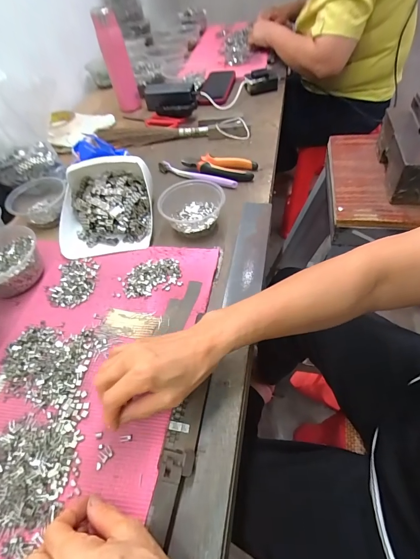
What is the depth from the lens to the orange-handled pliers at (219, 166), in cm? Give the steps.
Edges: (181, 161), (254, 175)
Real span across the view ≈ 14.9 cm
Span in the image = √((254 − 181)² + (175 − 161)²) = 74 px
Focal length ≈ 310 px
Distance = focal length × real span ÷ span in the image = 310 × 14.9 ÷ 74 = 62.4 cm
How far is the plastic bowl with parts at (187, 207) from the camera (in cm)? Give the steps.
Edges: (157, 203), (224, 203)
Real span across the view ≈ 11.4 cm
Span in the image = 224 − 157 = 67 px
Distance = focal length × real span ÷ span in the image = 310 × 11.4 ÷ 67 = 52.7 cm
